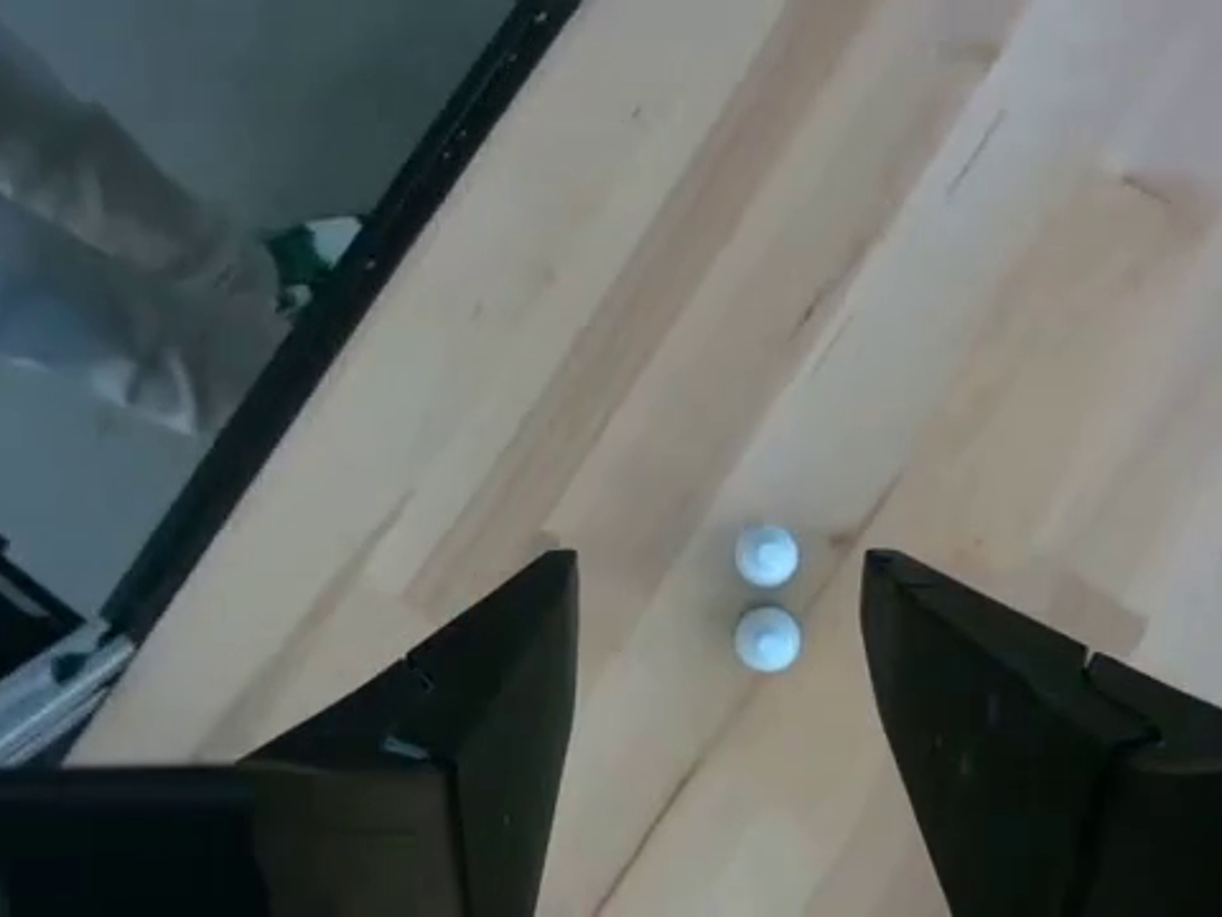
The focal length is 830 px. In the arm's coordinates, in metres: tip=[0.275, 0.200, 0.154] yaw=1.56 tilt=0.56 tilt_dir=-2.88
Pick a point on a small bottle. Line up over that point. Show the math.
Small bottle: at (767, 632)
Going straight down, the gripper lands at: (769, 605)
Error right in the image ≈ 0.000 m
Error up in the image ≈ -0.007 m
Image right, in the arm's axes = (cos(yaw), sin(yaw)) = (cos(1.56), sin(1.56)) = (0.011, 1.000)
Image up, in the arm's axes = (-sin(yaw), cos(yaw)) = (-1.000, 0.011)
Move = error right · image right + error up · image up = 0.000 · (0.011, 1.000) + (-0.007) · (-1.000, 0.011) = (0.007, 0.000) m
Goal = tip + move = (0.275, 0.200) + (0.007, 0.000) = (0.282, 0.200) m
Distance to move = √(0.007² + 0.000²) = 0.007 m
Lined up already (within 0.02 m)? 0.007 < 0.02, so yes
